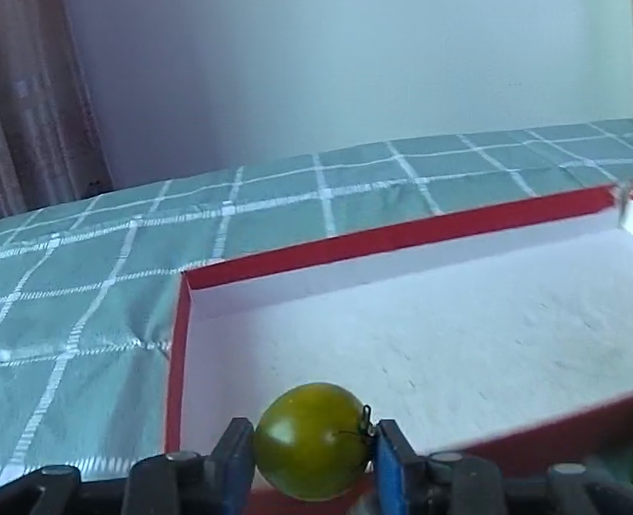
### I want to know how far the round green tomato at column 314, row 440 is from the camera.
0.135 m

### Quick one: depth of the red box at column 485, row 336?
0.287 m

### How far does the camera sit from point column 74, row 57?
1.205 m

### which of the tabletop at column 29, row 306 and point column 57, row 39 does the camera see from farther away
Point column 57, row 39

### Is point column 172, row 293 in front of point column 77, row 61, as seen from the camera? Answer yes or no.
Yes

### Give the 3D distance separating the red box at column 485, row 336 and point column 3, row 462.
0.260 m

